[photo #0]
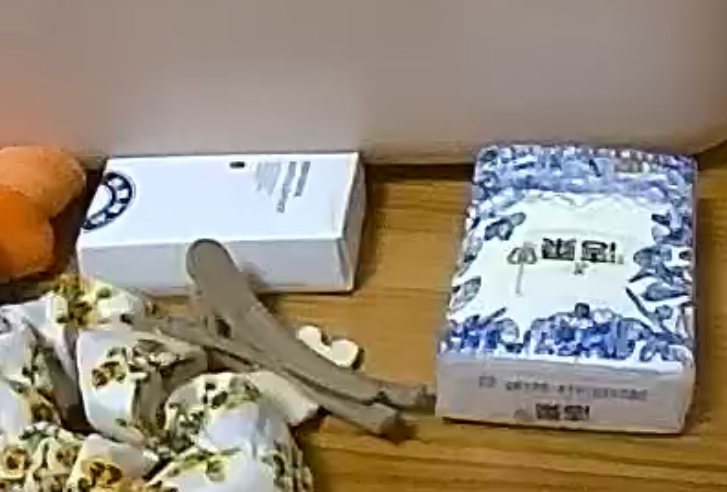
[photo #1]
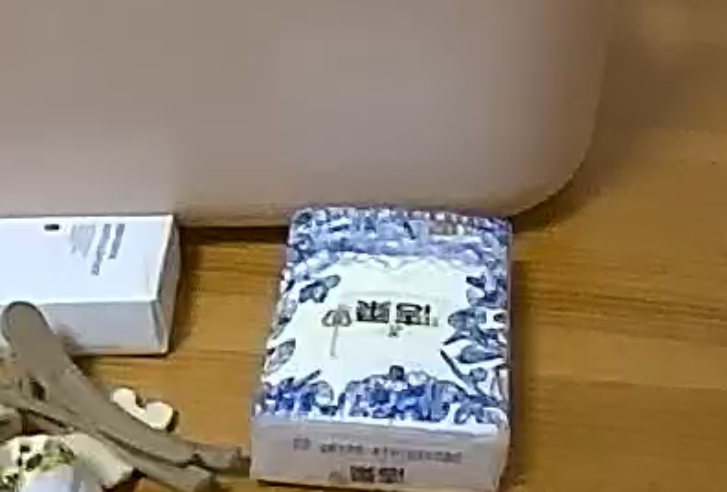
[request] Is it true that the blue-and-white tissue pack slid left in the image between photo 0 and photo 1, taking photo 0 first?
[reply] Yes
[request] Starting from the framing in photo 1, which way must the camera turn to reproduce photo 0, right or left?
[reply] Left
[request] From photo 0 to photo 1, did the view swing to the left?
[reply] No
